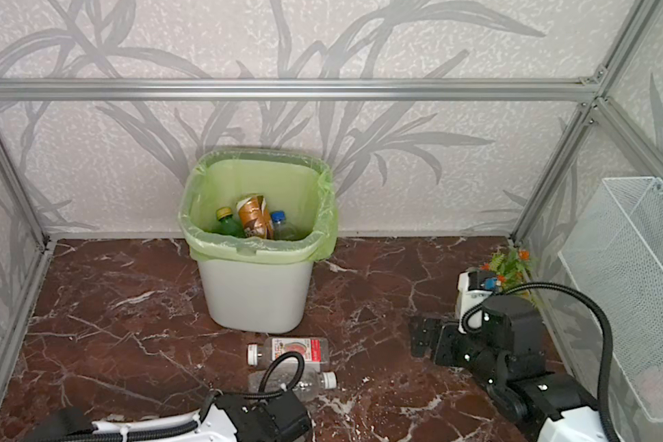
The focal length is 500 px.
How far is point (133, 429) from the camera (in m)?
0.50
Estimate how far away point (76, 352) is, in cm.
103.0
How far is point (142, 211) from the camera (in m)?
1.23
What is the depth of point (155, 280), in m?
1.16
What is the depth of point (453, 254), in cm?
121.1
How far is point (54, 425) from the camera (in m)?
0.47
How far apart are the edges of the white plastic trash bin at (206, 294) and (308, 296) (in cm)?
19.7
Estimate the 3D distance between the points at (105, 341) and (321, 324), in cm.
45.8
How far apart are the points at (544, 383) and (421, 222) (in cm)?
74.6
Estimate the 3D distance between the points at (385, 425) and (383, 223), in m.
0.54
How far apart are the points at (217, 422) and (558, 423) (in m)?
0.37
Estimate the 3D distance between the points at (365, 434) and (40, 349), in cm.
66.9
